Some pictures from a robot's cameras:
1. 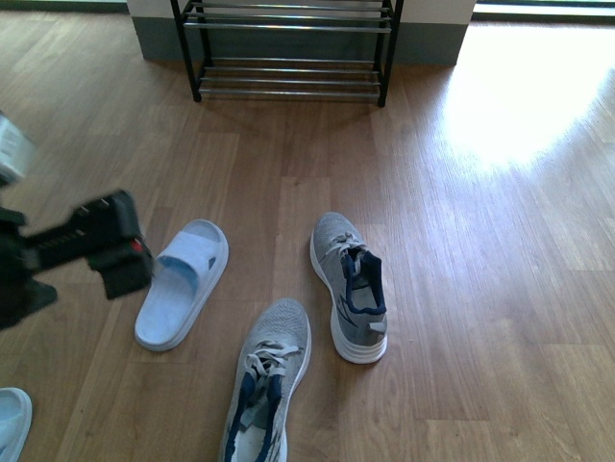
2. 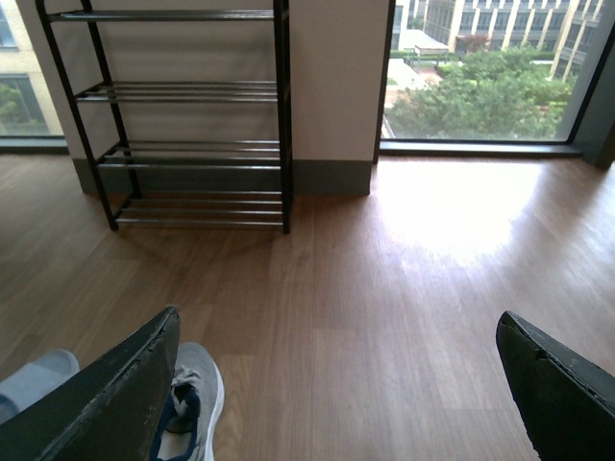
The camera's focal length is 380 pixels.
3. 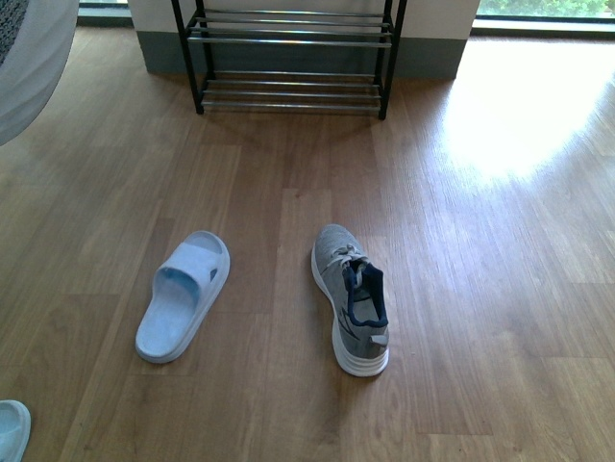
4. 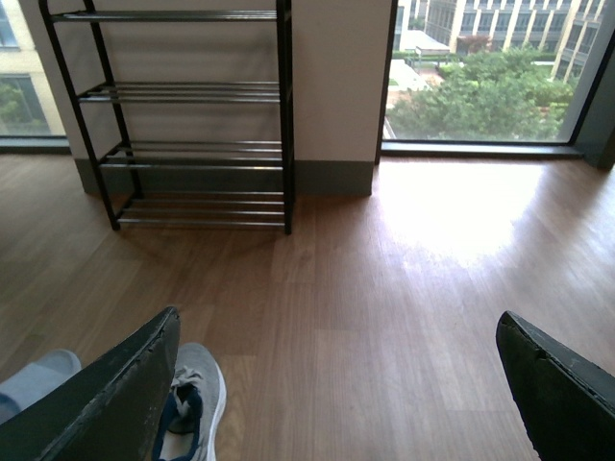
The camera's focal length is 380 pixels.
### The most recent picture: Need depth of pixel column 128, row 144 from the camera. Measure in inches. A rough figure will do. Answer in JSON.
{"estimate_in": 46}

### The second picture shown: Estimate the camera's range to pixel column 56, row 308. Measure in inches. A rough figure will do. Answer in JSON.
{"estimate_in": 32}

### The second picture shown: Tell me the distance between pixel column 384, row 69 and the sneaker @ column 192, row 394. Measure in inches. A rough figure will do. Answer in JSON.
{"estimate_in": 39}

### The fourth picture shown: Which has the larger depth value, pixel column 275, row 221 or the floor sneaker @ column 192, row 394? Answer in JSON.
{"estimate": "pixel column 275, row 221"}

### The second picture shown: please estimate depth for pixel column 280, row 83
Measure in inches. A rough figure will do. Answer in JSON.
{"estimate_in": 34}

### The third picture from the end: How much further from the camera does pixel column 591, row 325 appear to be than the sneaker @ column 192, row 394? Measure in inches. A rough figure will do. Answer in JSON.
{"estimate_in": 6}

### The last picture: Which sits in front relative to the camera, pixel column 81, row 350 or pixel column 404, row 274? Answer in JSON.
{"estimate": "pixel column 81, row 350"}

